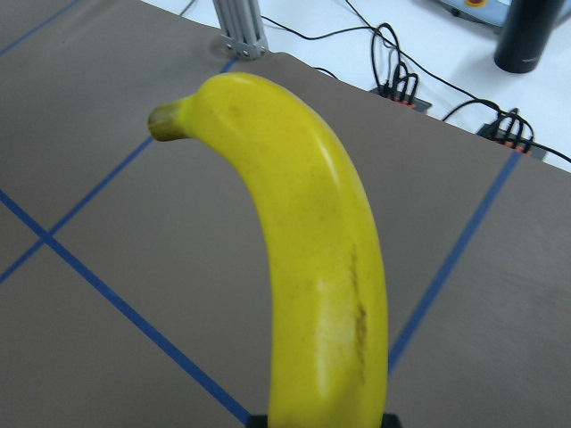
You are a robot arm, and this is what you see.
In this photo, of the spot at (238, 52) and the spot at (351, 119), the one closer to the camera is the spot at (351, 119).
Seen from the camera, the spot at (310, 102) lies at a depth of twenty-two inches.
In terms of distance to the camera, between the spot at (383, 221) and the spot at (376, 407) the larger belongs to the spot at (383, 221).
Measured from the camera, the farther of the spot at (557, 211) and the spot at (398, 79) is the spot at (398, 79).
